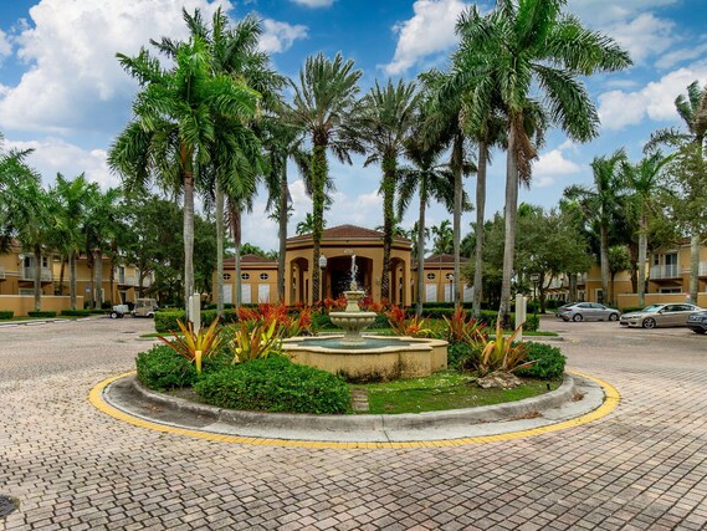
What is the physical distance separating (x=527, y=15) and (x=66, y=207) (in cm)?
3849

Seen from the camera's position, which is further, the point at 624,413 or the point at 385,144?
the point at 385,144

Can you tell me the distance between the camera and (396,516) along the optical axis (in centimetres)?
383

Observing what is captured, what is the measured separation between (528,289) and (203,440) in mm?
38553

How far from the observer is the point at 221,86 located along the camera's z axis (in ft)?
59.7

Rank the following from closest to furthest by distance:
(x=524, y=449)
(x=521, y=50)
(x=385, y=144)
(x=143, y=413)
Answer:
(x=524, y=449), (x=143, y=413), (x=521, y=50), (x=385, y=144)

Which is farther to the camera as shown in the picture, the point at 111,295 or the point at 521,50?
the point at 111,295

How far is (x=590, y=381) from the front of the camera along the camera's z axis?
958 cm

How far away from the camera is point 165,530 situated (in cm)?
361

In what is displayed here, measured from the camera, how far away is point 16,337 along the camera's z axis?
2092 cm

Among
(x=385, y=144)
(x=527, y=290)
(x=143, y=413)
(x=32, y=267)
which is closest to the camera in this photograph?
(x=143, y=413)

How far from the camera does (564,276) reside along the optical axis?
6016 centimetres

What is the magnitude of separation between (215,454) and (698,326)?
23.4 meters

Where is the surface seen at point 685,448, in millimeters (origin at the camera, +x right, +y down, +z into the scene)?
(3683, 2028, 5535)

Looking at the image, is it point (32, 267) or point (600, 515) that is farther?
point (32, 267)

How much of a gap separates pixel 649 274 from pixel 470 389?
46.5 m

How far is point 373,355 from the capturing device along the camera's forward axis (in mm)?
8539

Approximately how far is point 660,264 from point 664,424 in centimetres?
4641

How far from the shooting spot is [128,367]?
458 inches

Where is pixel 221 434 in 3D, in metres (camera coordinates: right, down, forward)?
(-1.58, 2.02, 5.98)

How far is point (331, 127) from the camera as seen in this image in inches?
1032

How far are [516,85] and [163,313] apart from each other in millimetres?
16479

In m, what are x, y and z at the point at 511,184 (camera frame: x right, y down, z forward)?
(6.14, -3.14, 19.40)
